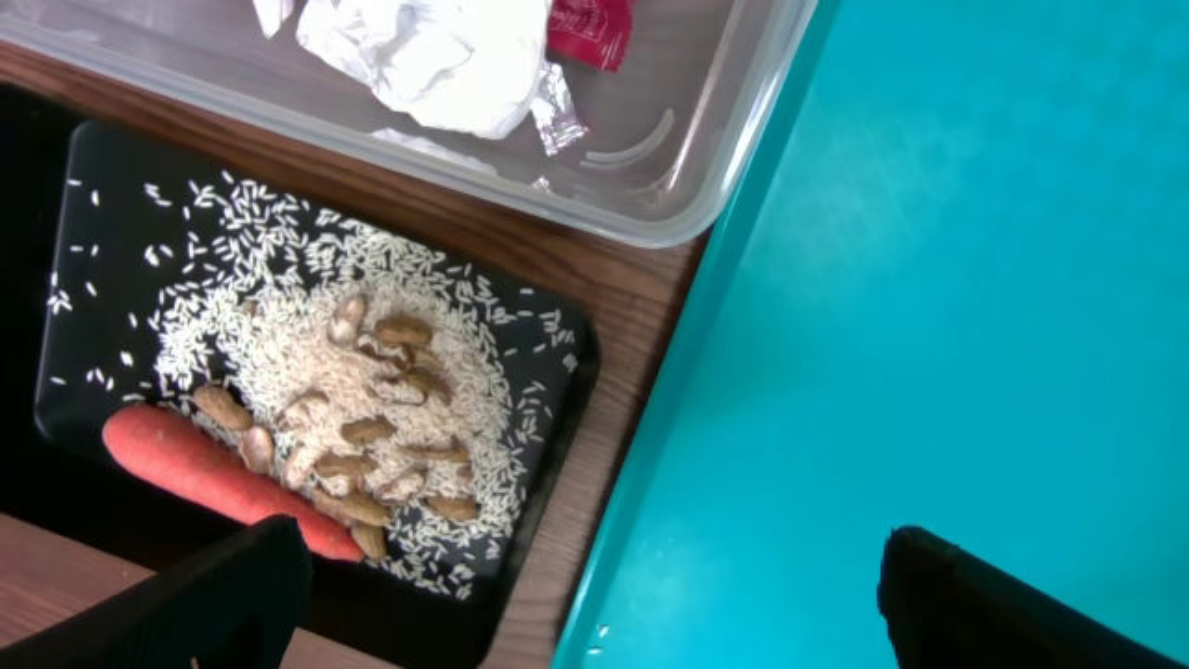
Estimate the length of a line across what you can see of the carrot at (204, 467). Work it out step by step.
Actual size ~ 12.5 cm
Opposite edges: (106, 422), (352, 537)
Size in pixels = sqrt((352 - 106)**2 + (537 - 422)**2) = 272 px
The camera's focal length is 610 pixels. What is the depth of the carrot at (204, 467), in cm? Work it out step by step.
Distance = focal length * actual size / size in pixels = 610 * 12.5 / 272 = 28.0 cm
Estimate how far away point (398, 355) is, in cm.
26.9
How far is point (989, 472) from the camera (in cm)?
26.7
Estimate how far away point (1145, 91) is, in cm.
22.8
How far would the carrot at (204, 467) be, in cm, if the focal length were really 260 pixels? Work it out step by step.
Distance = focal length * actual size / size in pixels = 260 * 12.5 / 272 = 11.9 cm
